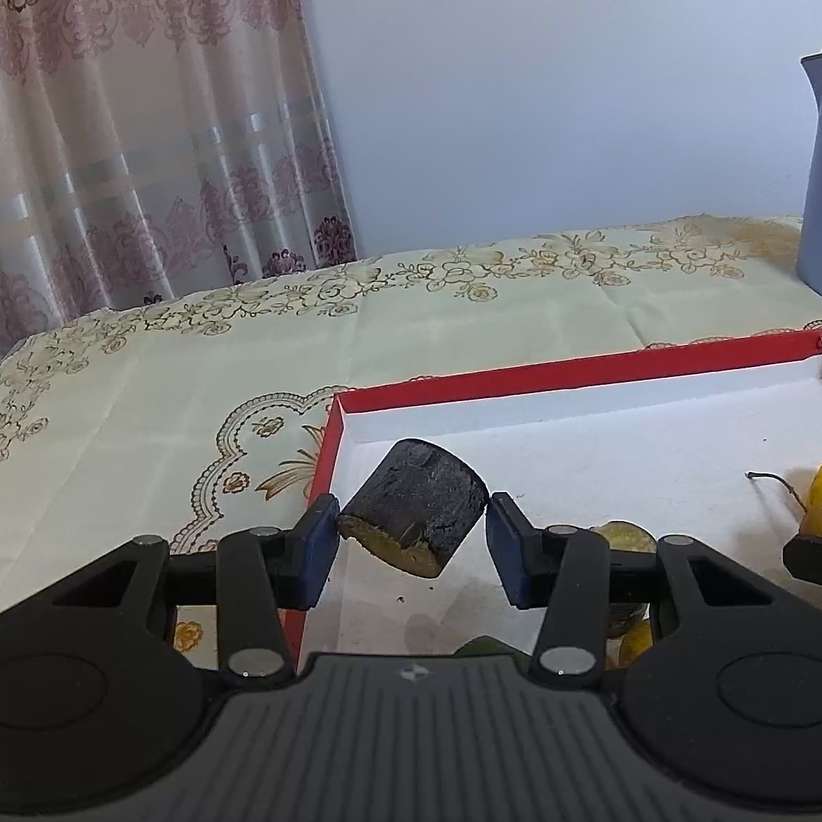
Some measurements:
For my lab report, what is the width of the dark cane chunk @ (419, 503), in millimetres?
31 millimetres

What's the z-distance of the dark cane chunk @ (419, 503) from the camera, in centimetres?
13.8 centimetres

